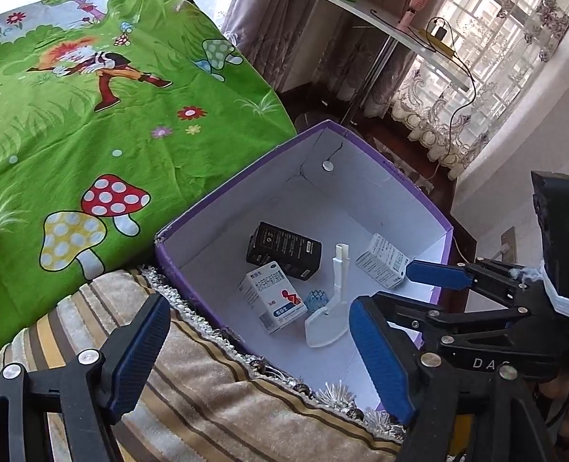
Question: What is the depth value of the spot at (427, 56)?
Answer: ~69.7 centimeters

Question: What depth does the camera see the spot at (395, 381) at?
Answer: ~7.2 centimeters

Question: For this image, determine the depth of the spot at (113, 142).
Answer: ~25.8 centimeters

Question: what's the gap in depth from the spot at (159, 266) to the spot at (306, 197)
Answer: ~23.1 centimeters

